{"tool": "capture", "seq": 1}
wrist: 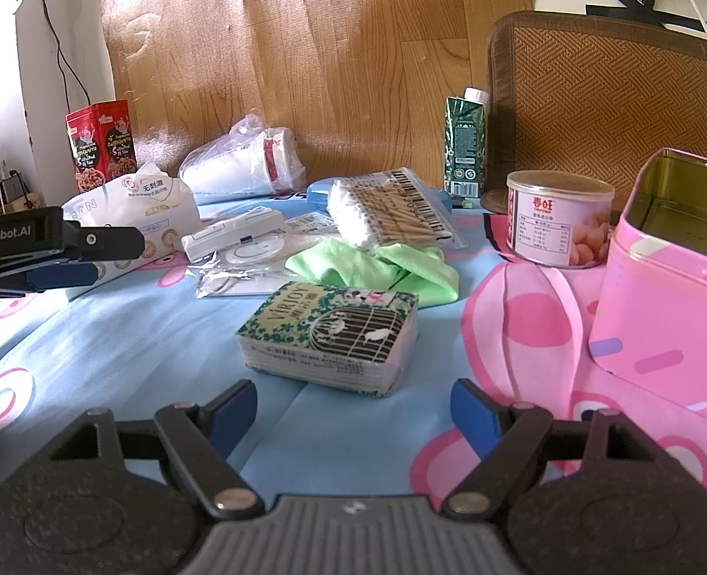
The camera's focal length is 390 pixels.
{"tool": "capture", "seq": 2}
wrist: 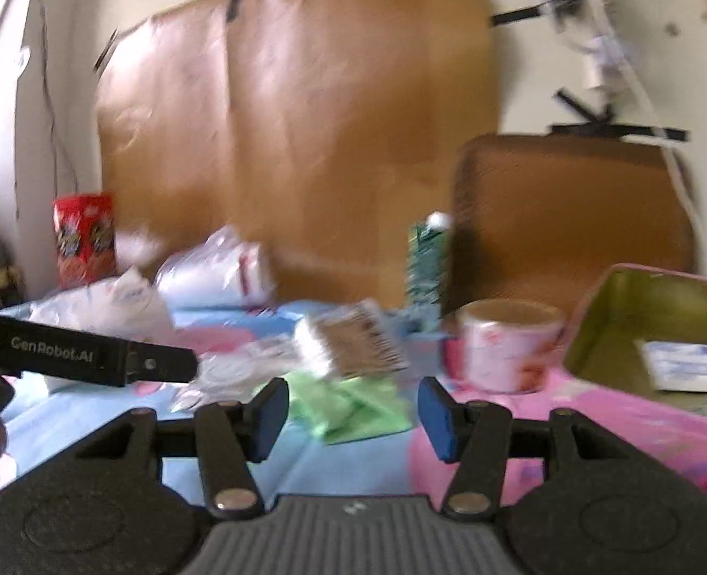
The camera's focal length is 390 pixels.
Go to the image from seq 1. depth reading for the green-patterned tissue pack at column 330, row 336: 6.9 inches
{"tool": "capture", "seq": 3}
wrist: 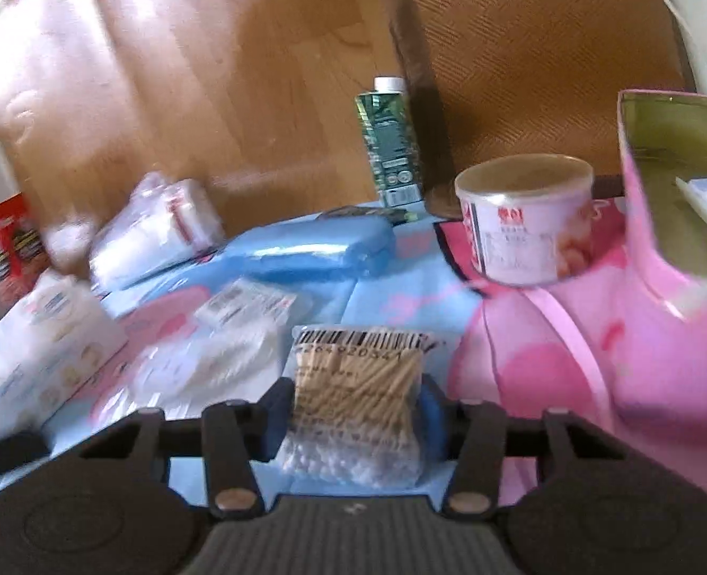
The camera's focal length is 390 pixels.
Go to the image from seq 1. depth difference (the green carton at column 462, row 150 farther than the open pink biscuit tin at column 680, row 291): 12.7 inches
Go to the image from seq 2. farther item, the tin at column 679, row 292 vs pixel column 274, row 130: pixel column 274, row 130
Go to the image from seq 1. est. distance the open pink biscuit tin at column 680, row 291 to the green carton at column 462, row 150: 14.2 inches
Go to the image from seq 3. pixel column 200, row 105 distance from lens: 17.8 inches
